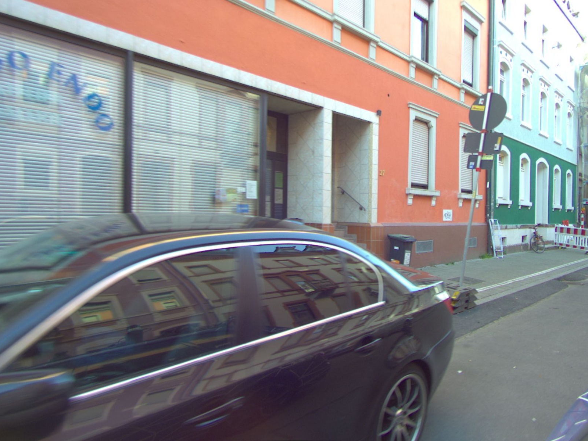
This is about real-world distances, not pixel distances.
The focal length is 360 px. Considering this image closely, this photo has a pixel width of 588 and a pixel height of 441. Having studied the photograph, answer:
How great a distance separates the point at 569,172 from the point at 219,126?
20.4m

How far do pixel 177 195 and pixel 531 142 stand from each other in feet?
50.6

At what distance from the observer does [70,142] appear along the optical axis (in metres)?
4.58

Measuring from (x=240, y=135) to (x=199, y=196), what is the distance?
4.13 feet

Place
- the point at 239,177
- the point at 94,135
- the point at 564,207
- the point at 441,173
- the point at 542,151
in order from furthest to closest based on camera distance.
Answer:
the point at 564,207, the point at 542,151, the point at 441,173, the point at 239,177, the point at 94,135

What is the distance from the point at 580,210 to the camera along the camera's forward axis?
20469 millimetres

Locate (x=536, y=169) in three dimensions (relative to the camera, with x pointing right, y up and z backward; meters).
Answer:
(10.52, 2.15, -15.70)

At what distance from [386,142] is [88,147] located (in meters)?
6.27

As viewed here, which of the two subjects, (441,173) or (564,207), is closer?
(441,173)

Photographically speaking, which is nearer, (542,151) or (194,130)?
(194,130)

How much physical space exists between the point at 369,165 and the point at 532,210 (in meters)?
11.0

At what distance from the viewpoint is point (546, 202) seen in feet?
56.1

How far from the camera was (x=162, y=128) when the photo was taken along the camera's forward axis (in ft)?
17.4

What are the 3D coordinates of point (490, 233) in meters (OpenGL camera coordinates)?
(6.66, -0.44, -12.33)

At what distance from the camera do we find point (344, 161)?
8.90 metres

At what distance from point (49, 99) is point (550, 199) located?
19560 millimetres

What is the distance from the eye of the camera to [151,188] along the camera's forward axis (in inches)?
207

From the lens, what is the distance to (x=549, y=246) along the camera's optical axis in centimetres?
1563

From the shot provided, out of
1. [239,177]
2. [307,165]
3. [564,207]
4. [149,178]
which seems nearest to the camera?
[149,178]

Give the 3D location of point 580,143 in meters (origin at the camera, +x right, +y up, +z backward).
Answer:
(16.20, 4.19, -20.43)

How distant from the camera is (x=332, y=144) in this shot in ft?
24.3

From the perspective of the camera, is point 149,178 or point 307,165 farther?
point 307,165

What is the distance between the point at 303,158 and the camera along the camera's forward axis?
7.61m
